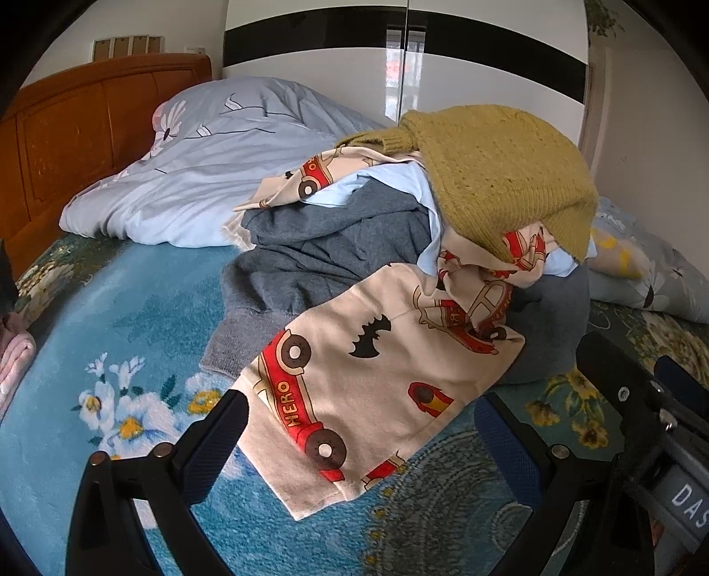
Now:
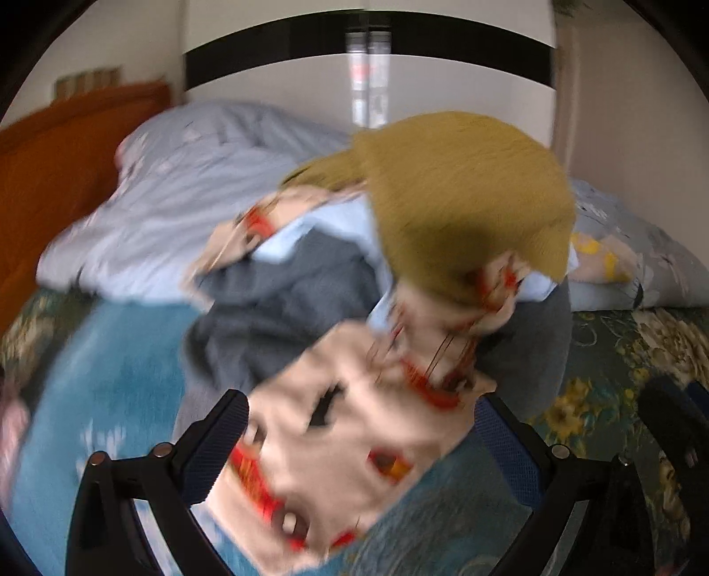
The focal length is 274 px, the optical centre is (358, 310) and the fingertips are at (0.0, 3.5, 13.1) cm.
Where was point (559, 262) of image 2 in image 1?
[581, 244]
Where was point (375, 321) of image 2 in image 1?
[422, 264]
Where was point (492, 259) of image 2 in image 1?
[526, 224]
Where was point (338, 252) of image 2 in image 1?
[391, 203]
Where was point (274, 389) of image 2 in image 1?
[322, 316]
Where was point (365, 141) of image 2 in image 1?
[419, 118]
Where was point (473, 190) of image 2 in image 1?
[514, 165]
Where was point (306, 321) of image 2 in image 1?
[356, 259]
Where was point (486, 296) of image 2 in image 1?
[520, 256]
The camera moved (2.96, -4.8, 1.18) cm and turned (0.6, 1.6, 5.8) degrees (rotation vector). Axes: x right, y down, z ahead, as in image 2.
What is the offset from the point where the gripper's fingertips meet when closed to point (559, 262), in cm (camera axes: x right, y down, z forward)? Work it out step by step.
Same point in image 1: (581, 244)
Lens distortion: too large to triangulate
Depth by eye ≈ 18.3 cm
Right of the camera ≈ 17.1 cm
Down from the camera ≈ -4.1 cm
Offset = (right, down, depth) − fingertips = (17.1, -4.1, 18.3) − (0.0, 3.5, 13.1) = (17.1, -7.6, 5.2) cm
If I closed now, would that point be between the fingertips? no
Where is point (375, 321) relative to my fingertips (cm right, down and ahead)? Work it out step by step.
Same point in image 1: (422, 264)
Lens distortion: small
With the camera's turn undone = (422, 264) rotated by (-0.6, -1.6, -5.8) degrees = (409, 261)
Parallax in y = 261 − 321 = -60 px
Pixels from centre = 261 − 310 = -49 px
Depth = (focal length × move down − pixels from centre × move ahead) ÷ parallax = (274 × (-4.8) − (-49) × 1.18) ÷ (-60) = (-1315.2 − (-57.82)) ÷ (-60) = -1257.38 ÷ (-60) = 21.0 cm
Right of the camera = (x − centre x) × depth ÷ focal length = (375 − 358) × 21.0 ÷ 274 = 1.3 cm
Down from the camera = (y − centre y) × depth ÷ focal length = (321 − 310) × 21.0 ÷ 274 = 0.8 cm
Offset = (right, down, depth) − fingertips = (1.3, 0.8, 21.0) − (0.0, 3.5, 13.1) = (1.3, -2.7, 7.9) cm
If I closed now, would that point be between the fingertips? no
